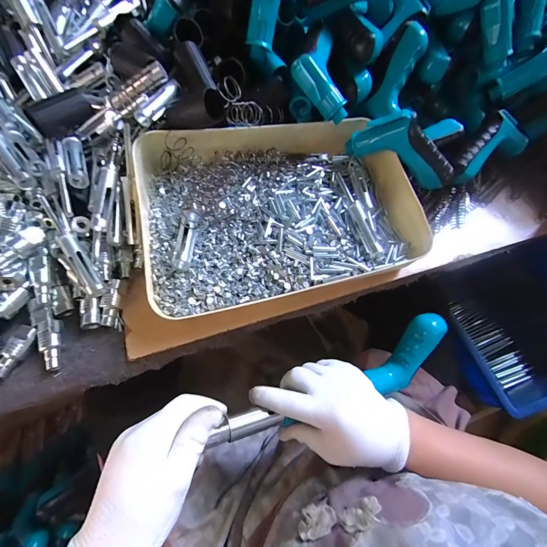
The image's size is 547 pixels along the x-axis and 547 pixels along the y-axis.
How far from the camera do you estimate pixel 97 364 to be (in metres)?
0.291

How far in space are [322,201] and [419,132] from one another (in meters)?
0.142

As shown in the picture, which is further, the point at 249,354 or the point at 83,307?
the point at 249,354

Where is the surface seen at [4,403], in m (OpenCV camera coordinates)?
(-0.272, 0.131, 0.277)

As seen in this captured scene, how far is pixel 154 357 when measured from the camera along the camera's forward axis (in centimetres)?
30.2

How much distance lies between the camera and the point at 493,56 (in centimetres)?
37.5

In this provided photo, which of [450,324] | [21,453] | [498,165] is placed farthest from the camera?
[21,453]

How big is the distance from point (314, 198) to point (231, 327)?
0.189 meters

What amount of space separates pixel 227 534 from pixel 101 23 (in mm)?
656

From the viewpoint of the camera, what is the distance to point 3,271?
10.97 inches

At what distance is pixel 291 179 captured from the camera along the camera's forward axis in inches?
14.76

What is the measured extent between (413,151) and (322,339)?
0.650 meters

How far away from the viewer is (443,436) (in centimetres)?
28.8

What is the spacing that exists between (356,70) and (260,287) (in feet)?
0.999

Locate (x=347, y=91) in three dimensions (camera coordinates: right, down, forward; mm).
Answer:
(97, -239, 360)

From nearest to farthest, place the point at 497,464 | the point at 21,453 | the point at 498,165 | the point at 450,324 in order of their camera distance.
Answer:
the point at 497,464 → the point at 498,165 → the point at 450,324 → the point at 21,453

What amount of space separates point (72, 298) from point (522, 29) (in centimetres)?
69.6

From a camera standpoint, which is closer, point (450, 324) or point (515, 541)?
point (515, 541)

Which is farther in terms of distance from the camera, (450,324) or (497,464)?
(450,324)

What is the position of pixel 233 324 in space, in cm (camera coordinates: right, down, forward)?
(-4.6, 5.9, 31.7)

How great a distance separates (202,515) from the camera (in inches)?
13.64

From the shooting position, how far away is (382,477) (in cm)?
26.8

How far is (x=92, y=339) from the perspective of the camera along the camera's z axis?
0.303 metres
